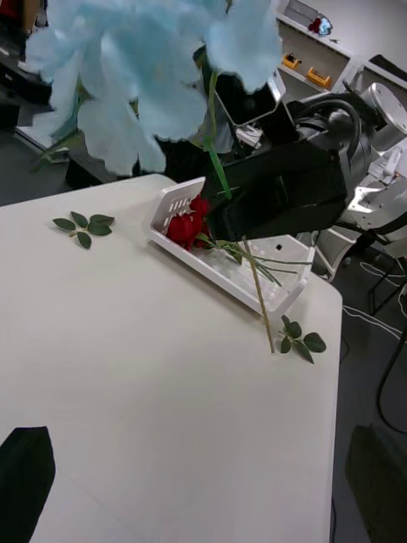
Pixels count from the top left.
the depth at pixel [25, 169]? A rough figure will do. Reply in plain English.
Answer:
About 2.25 meters.
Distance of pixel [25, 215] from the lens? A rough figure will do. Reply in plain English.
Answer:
Its depth is about 0.64 meters.
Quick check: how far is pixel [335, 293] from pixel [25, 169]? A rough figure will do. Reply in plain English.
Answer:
Somewhere around 2.17 meters.
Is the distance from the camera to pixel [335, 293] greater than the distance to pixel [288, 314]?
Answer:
yes
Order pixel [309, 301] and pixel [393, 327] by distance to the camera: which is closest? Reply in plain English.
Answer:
That would be pixel [309, 301].
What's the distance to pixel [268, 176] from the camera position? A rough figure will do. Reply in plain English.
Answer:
Depth: 0.24 meters.
